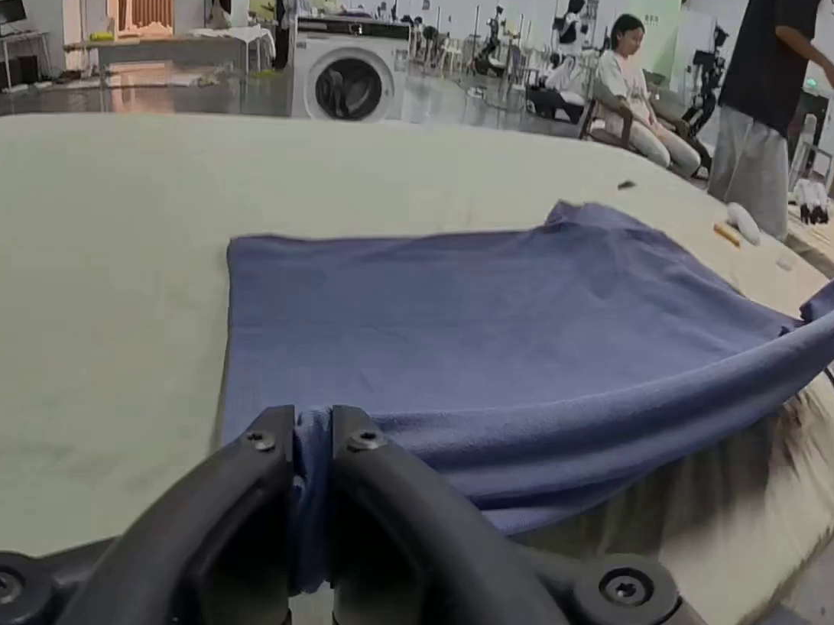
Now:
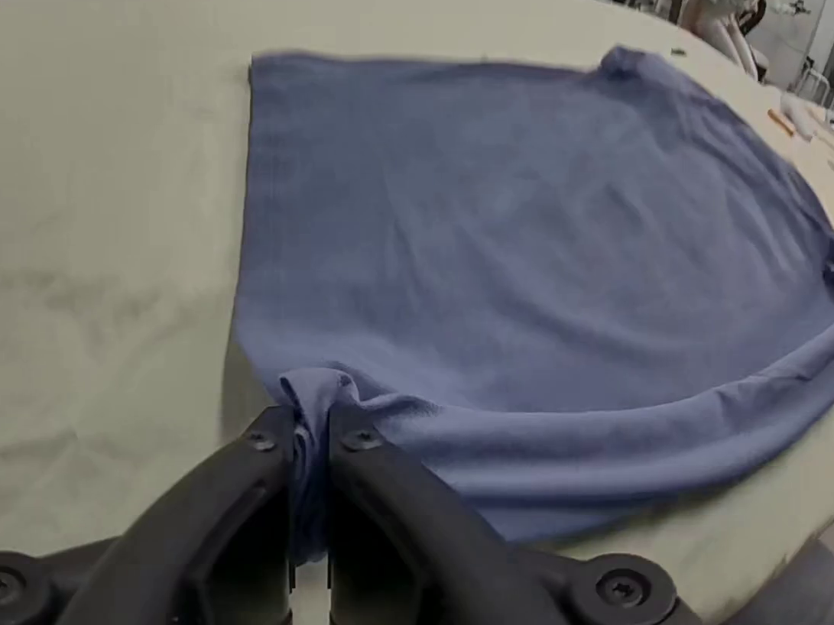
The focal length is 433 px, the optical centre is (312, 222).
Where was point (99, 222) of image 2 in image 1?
[103, 398]
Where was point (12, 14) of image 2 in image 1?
[4, 149]
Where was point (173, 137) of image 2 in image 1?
[163, 318]
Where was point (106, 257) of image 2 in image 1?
[113, 431]
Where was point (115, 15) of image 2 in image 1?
[103, 171]
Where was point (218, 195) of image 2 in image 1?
[205, 379]
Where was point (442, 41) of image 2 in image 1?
[400, 211]
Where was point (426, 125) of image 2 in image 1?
[382, 307]
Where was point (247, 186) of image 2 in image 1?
[229, 372]
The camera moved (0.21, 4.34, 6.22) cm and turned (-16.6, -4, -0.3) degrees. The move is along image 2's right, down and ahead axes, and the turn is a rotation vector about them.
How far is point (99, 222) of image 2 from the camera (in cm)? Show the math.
Match in image 1: (103, 398)
Lens distortion: too large to triangulate
Estimated depth: about 26.1 cm
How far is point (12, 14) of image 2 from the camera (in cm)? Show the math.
Match in image 1: (4, 149)
Lens distortion: too large to triangulate
Estimated depth: about 69.6 cm
